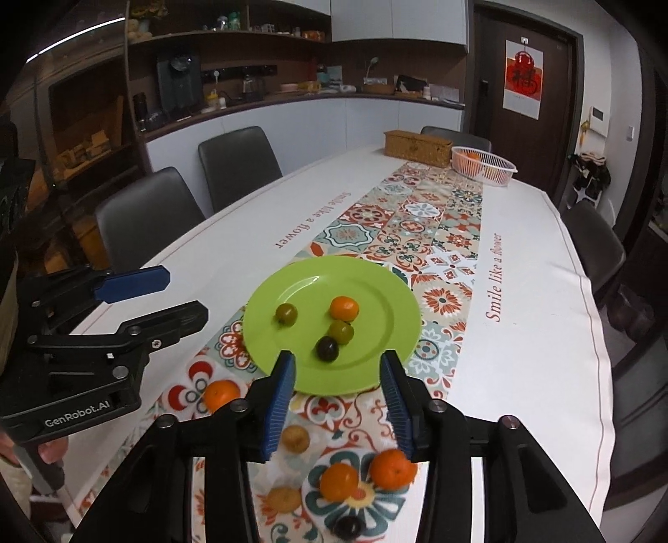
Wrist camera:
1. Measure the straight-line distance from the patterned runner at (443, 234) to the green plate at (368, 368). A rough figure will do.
344 millimeters
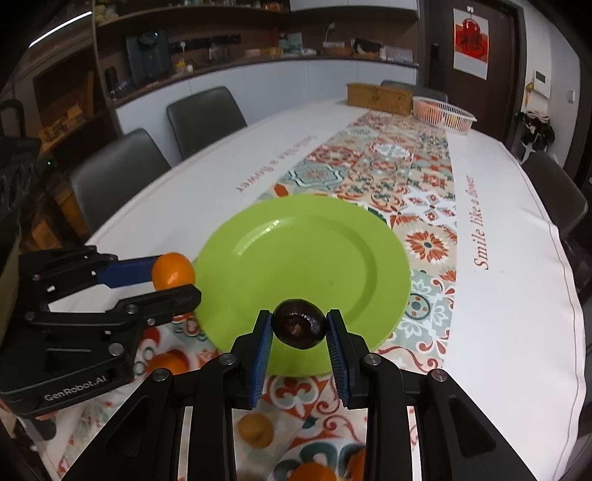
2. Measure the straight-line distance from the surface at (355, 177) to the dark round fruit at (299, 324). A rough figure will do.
315 millimeters
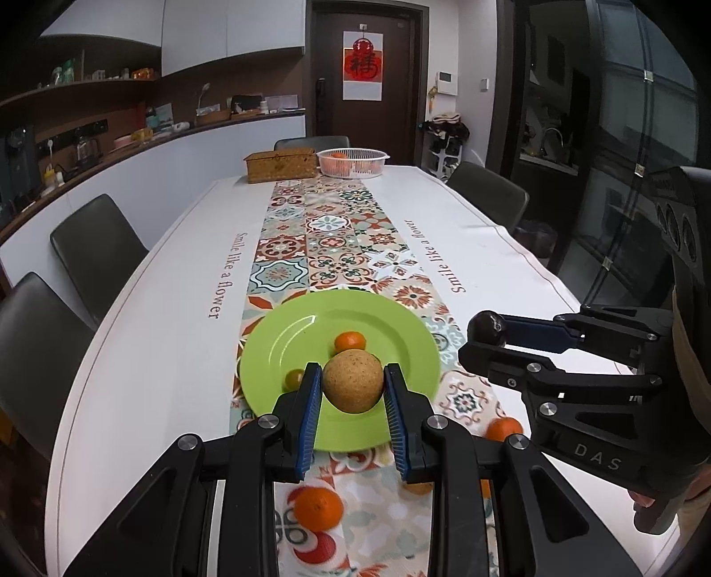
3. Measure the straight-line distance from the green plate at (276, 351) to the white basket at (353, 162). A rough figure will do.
762 millimeters
